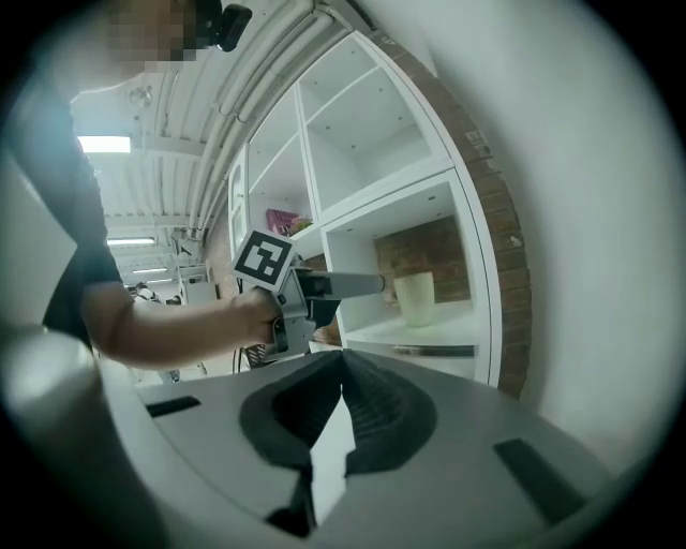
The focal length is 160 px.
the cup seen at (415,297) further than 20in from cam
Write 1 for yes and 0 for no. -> 0
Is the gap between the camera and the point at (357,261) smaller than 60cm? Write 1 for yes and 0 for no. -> 1
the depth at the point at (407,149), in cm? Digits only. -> 42.3
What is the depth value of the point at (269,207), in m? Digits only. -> 0.689
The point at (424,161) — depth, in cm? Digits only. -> 20.8
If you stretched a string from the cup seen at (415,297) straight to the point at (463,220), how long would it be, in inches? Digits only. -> 6.0
